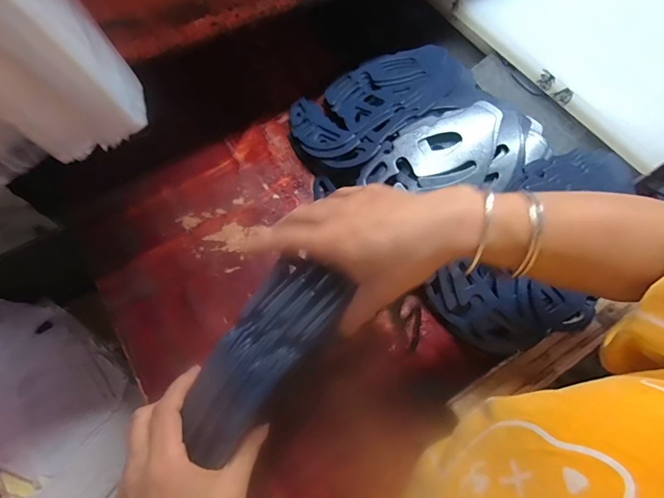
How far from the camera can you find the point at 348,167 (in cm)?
42.6

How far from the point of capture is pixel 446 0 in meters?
0.559

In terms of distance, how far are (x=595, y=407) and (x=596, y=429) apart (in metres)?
0.016

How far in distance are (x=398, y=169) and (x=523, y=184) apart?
0.134 meters

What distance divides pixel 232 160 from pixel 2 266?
1.236 ft

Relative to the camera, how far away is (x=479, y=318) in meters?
0.373

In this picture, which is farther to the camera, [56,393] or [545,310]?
[56,393]

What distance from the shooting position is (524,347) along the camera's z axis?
364mm

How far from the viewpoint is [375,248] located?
254 mm

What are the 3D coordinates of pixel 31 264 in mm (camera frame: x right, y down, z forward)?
(-450, 23, 583)

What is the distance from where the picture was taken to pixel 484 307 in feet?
1.225

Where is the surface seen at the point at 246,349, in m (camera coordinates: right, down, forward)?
(-0.058, 0.069, 0.265)

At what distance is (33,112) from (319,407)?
0.321 meters

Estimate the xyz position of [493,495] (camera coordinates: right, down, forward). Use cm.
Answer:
(8.7, 13.3, 21.0)

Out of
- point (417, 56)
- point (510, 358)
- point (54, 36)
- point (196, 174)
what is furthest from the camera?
point (417, 56)

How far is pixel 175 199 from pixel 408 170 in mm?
259

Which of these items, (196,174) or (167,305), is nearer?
(167,305)

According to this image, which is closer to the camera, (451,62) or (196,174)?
(196,174)

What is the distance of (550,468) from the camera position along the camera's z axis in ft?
0.640

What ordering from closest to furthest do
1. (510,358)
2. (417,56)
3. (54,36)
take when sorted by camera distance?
(54,36)
(510,358)
(417,56)

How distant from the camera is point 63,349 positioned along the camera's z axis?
21.69 inches

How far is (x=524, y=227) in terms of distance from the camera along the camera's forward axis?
0.807 feet

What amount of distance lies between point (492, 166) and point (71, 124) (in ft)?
1.258
